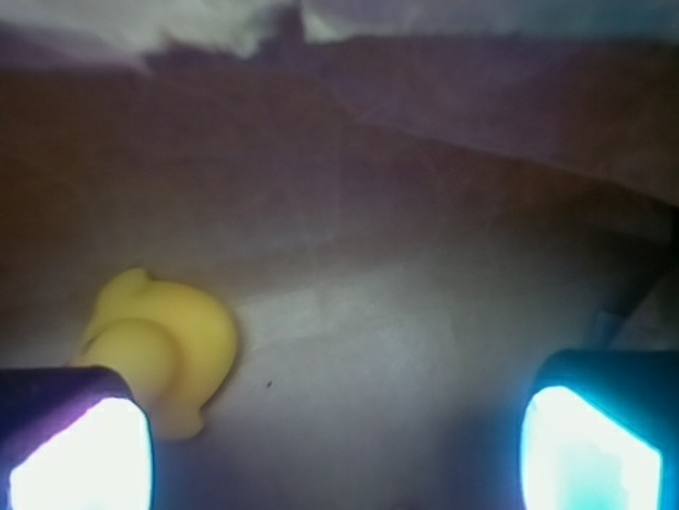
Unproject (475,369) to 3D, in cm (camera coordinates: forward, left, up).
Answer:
(11.7, -3.2, -2.7)

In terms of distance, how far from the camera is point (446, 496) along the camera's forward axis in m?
0.108

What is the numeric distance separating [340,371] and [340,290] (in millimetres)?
19

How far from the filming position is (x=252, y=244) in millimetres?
120

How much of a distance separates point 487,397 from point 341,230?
0.052 m

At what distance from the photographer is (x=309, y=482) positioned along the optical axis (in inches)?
4.21

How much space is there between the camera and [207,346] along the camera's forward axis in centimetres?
10.5

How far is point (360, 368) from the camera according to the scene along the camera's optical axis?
4.49 inches

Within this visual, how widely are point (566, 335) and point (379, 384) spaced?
4.8cm

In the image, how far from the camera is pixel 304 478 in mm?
107

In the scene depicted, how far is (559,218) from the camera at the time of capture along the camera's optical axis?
127 mm

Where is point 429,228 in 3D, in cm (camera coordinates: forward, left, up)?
(12.4, -2.3, 0.7)

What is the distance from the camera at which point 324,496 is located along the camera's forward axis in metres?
0.107

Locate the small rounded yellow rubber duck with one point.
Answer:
(160, 343)

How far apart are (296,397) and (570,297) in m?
0.072
